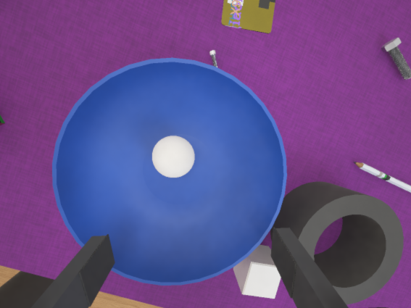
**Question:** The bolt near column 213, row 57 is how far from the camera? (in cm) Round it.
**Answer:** about 18cm

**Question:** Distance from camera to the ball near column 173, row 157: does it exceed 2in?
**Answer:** yes

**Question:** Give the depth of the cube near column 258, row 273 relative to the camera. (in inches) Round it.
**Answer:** about 7in

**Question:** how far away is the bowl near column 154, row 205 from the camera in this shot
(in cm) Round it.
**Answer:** about 18cm

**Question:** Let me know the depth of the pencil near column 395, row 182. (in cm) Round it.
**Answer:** about 21cm

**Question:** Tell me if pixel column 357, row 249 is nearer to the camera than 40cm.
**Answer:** yes

